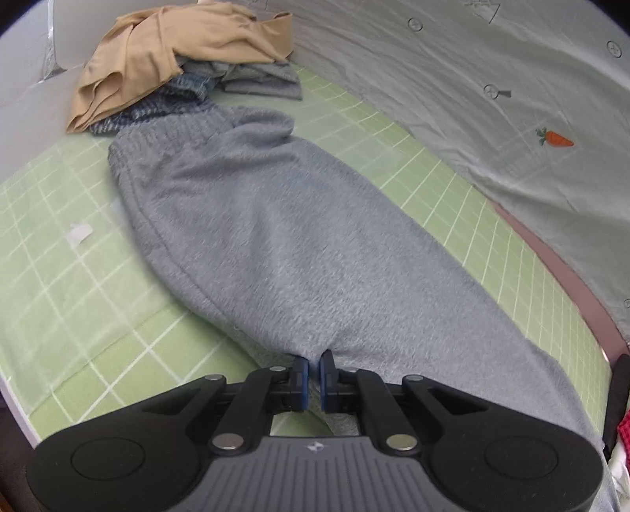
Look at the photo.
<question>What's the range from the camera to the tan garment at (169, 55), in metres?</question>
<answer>0.252 metres</answer>
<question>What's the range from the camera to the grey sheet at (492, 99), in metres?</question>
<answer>0.370 metres</answer>
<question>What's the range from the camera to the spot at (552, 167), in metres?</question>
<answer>0.368 metres</answer>
